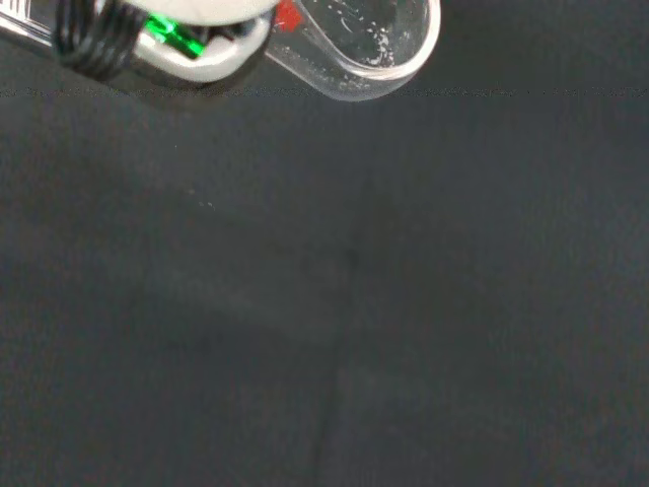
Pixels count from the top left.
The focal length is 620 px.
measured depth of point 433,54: 51.6 cm.
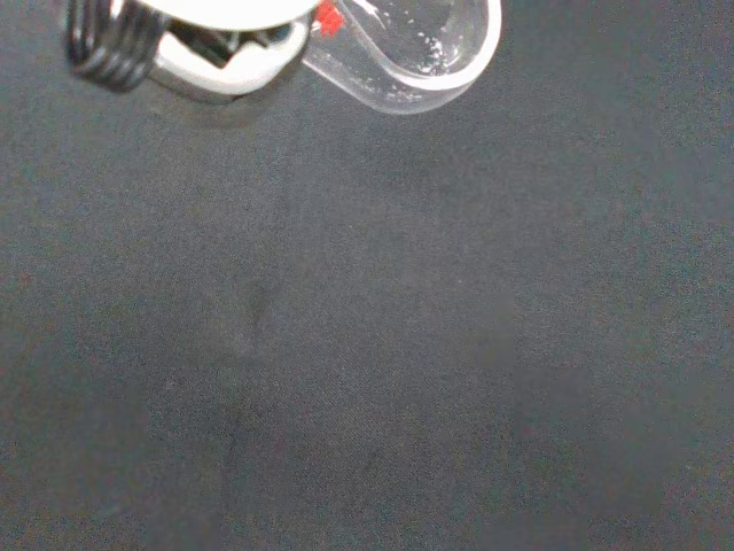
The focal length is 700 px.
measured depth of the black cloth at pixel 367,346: 23.0 cm.
